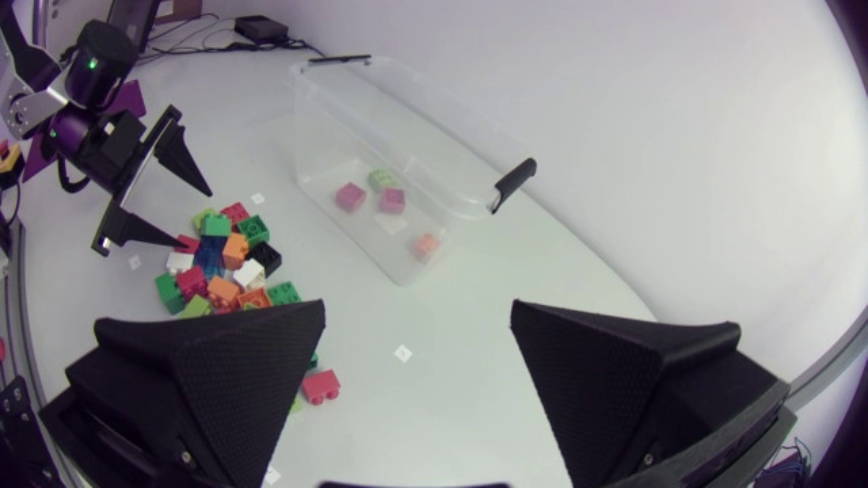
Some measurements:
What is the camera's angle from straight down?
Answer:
about 46°
